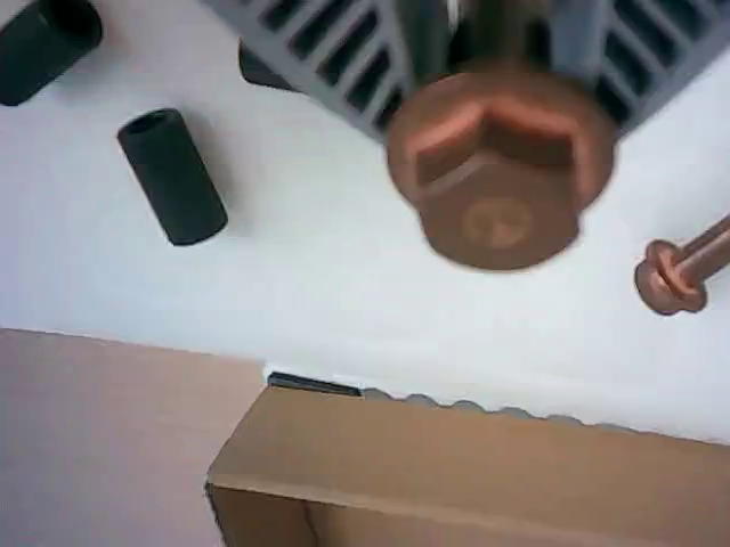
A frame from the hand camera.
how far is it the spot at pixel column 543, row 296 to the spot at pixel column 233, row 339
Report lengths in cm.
My estimate is 15.9 centimetres.
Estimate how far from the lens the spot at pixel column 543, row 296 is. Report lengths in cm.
Estimated at 26.8 centimetres.
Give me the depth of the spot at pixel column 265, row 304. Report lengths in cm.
It's 27.1 centimetres away.
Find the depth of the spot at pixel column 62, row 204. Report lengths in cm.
25.6 centimetres or so.
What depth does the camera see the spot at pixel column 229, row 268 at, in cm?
I'd estimate 27.1 centimetres.
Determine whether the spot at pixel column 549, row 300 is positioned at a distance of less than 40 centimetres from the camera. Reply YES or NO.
YES
